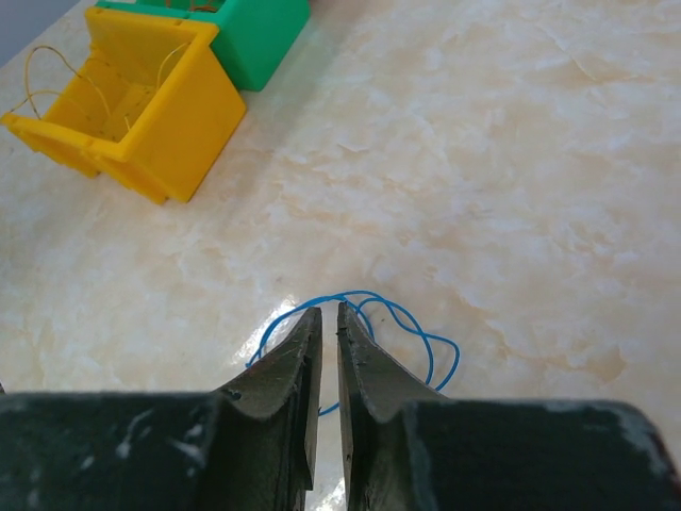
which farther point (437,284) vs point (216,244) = point (216,244)
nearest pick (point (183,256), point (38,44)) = point (183,256)
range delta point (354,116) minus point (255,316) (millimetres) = 50
